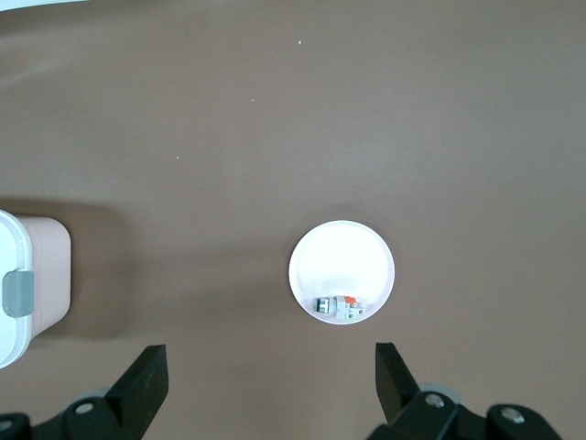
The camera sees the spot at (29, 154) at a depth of 64 cm.
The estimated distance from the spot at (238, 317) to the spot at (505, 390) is 51 cm.
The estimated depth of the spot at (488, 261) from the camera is 63 cm.
